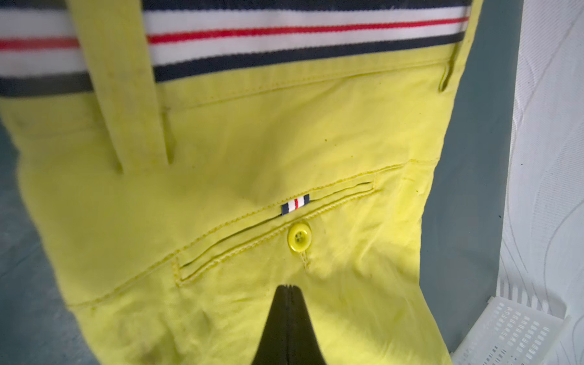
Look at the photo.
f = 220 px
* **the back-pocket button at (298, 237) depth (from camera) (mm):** 134
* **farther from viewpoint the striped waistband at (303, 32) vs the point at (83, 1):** striped waistband at (303, 32)
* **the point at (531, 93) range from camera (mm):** 269
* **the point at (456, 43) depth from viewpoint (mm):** 149
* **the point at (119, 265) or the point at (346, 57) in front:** point at (119, 265)
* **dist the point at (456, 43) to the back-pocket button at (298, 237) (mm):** 163
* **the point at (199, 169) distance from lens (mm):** 96
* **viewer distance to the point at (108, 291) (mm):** 93
